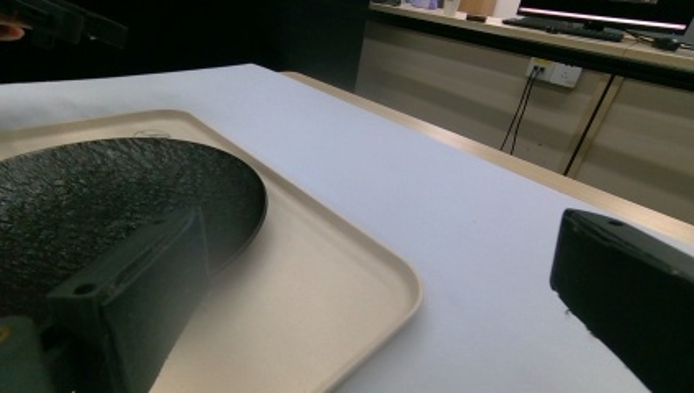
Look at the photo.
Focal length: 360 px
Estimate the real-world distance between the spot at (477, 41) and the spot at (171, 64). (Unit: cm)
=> 102.6 cm.
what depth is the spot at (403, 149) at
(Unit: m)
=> 0.428 m.
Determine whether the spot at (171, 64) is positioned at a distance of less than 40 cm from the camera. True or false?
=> False.
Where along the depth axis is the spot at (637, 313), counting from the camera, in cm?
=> 6.9 cm.
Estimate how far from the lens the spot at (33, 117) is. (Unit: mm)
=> 396 mm.
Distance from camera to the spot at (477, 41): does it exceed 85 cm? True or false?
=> True.
